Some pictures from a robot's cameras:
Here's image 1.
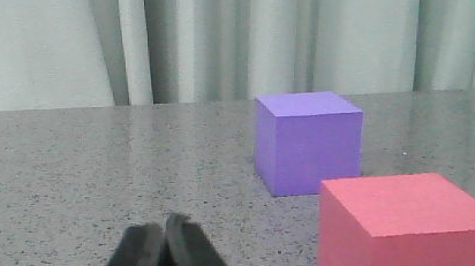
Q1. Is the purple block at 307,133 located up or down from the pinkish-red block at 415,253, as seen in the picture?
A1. up

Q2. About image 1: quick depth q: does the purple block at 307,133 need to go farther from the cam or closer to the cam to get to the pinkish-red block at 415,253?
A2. closer

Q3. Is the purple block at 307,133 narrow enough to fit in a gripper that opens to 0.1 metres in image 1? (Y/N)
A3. Y

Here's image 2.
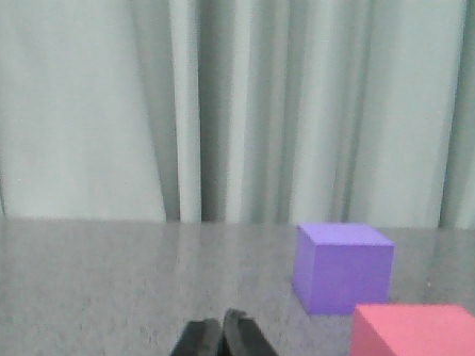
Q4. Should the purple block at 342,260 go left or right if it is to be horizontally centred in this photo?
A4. left

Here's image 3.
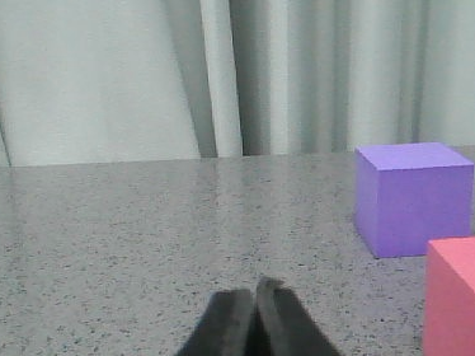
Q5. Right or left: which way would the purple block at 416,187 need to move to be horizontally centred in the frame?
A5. left

